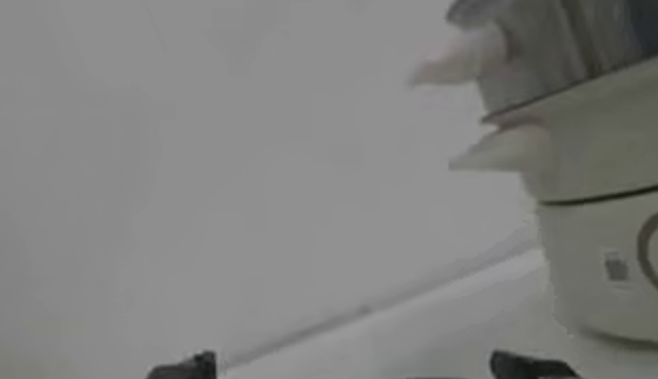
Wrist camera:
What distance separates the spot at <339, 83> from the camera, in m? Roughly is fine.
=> 0.72 metres
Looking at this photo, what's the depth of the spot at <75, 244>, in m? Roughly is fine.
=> 0.71 metres
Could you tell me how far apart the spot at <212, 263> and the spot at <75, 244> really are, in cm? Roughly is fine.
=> 14 centimetres
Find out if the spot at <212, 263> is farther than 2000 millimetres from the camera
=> no
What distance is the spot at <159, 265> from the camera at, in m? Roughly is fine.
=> 0.72 metres
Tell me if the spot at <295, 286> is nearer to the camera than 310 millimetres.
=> no
